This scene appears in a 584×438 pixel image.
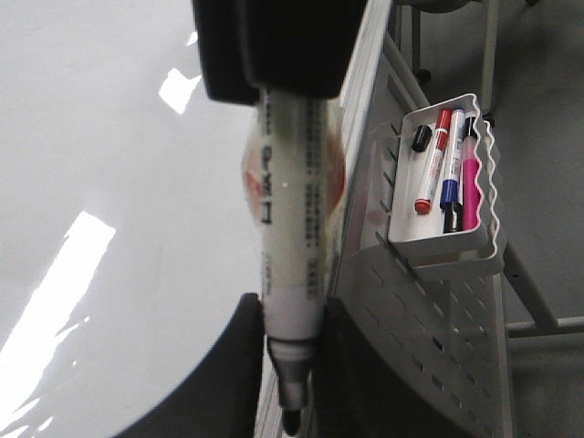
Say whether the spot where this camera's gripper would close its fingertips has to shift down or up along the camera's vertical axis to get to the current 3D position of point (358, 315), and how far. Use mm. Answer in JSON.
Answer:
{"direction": "down", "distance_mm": 56}

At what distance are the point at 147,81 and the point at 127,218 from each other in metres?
0.12

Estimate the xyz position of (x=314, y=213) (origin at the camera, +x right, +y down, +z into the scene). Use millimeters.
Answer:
(5, 3, 99)

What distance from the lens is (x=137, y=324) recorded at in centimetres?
21.4

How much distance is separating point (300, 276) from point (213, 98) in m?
0.05

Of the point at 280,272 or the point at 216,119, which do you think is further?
the point at 216,119

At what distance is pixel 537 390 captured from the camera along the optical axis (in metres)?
0.93

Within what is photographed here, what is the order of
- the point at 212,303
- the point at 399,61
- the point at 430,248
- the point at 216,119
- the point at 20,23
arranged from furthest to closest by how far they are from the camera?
1. the point at 399,61
2. the point at 430,248
3. the point at 20,23
4. the point at 216,119
5. the point at 212,303

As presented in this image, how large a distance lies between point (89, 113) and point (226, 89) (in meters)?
0.22

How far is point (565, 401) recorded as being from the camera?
2.921 ft

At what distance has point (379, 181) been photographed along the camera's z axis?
0.46 m

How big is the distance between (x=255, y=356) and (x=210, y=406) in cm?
1.8

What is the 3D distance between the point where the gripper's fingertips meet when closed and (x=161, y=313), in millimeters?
122

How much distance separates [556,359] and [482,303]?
0.48 meters

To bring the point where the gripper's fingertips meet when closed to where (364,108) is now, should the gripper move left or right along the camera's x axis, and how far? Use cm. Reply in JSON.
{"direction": "right", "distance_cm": 5.4}

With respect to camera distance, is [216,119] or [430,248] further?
[430,248]

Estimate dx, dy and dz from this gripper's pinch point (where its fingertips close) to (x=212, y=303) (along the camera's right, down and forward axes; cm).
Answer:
(-4.0, 1.8, 10.9)

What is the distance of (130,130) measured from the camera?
11.31 inches

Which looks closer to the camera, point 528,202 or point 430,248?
point 430,248

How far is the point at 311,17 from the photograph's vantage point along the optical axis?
8.2 cm

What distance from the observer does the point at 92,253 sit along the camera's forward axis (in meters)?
0.23

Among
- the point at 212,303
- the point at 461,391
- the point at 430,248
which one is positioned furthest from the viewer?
the point at 461,391

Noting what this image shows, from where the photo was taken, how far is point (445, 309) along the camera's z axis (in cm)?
49.9

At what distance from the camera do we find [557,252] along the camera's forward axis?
1106mm

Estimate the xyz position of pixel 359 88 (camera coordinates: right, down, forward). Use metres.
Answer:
(0.051, -0.086, 0.346)

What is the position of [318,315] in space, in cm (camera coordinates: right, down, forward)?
(0.6, 2.6, 10.1)

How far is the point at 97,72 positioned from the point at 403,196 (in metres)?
0.31
